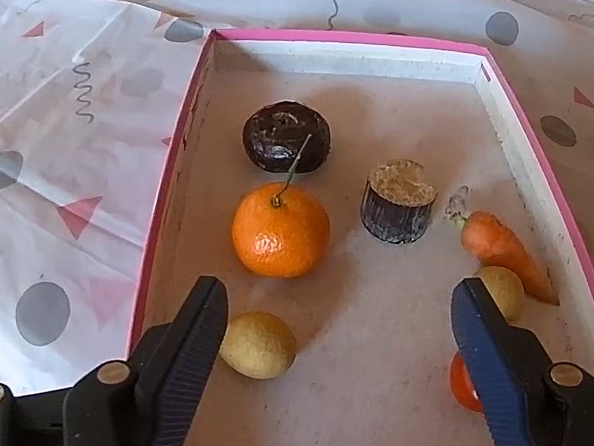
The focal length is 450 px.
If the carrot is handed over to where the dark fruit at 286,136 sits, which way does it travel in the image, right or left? left
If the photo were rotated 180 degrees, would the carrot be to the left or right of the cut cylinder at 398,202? left
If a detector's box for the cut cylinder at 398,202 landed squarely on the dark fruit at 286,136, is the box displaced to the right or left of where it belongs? left
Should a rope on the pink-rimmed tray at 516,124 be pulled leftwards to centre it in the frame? yes
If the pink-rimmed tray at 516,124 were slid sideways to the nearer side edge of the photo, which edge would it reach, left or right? right
